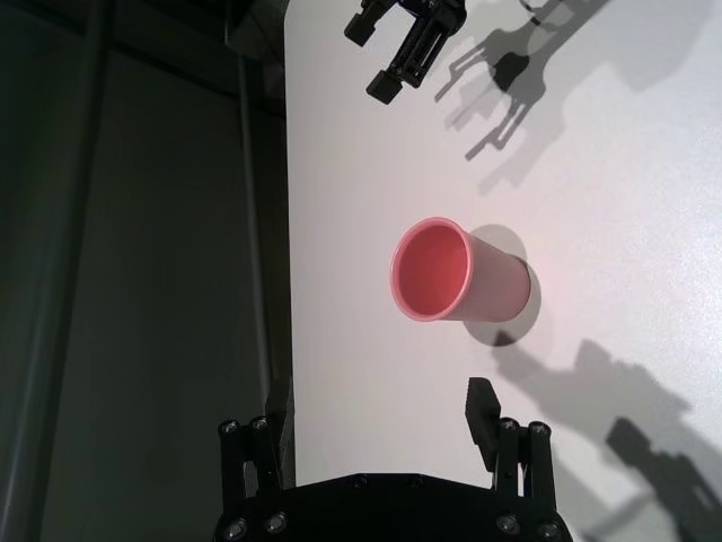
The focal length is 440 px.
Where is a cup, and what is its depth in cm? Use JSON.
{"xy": [449, 276], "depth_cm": 32.9}
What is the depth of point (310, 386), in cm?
49.9
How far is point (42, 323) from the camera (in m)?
0.599
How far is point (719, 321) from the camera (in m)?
0.229
